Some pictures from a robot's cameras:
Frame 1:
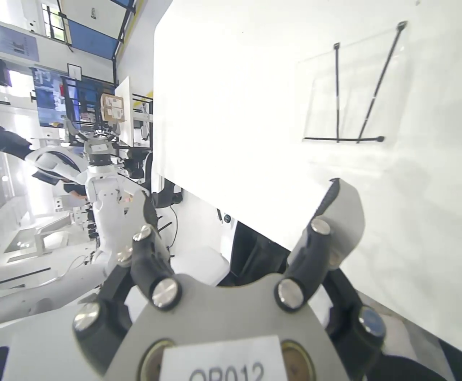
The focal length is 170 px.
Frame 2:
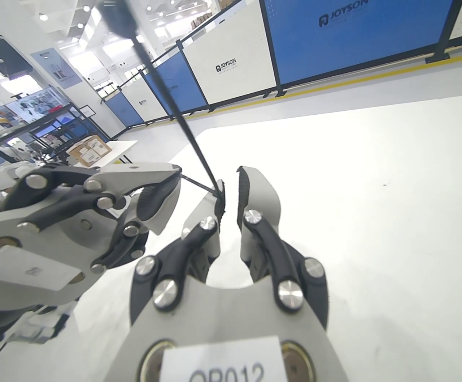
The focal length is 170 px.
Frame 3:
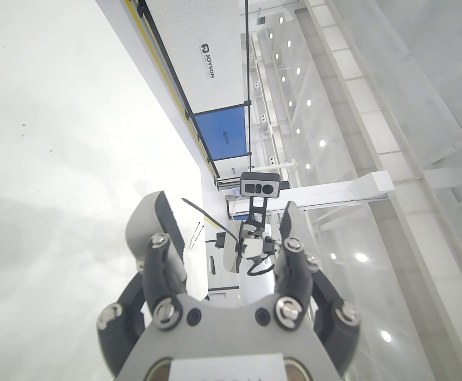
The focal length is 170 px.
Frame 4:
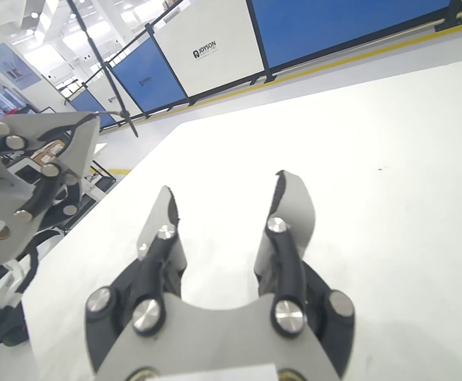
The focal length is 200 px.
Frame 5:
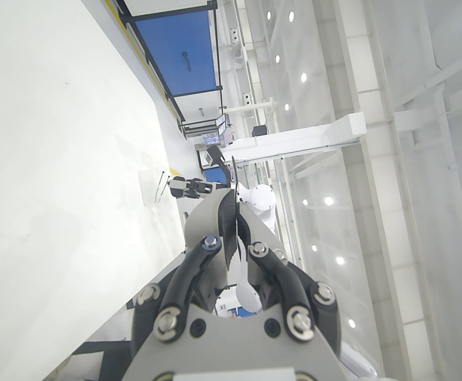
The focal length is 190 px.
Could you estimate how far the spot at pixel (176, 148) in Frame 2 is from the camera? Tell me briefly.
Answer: I'd estimate 2.295 m.
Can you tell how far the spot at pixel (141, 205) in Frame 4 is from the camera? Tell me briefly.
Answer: It's about 0.373 m away.
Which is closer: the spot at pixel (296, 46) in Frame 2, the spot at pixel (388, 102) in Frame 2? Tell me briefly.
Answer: Pretty sure it's the spot at pixel (388, 102) in Frame 2.
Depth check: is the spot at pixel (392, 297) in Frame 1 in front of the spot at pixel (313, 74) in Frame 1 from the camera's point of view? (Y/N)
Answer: Y
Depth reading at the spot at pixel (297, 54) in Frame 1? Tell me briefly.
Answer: About 0.231 m.
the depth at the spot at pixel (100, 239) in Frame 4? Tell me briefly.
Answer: Somewhere near 0.348 m.
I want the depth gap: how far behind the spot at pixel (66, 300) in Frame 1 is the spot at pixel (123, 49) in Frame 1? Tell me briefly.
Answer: The gap is 3.080 m.
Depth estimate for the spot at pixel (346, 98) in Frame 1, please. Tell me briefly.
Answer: I'd say 0.193 m.
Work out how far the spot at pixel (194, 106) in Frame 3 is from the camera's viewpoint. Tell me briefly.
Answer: Its depth is about 2.232 m.
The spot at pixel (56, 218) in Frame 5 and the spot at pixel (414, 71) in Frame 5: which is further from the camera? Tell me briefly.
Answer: My answer is the spot at pixel (414, 71) in Frame 5.
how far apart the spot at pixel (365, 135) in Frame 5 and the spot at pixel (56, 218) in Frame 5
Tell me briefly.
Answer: It's about 2.789 m.
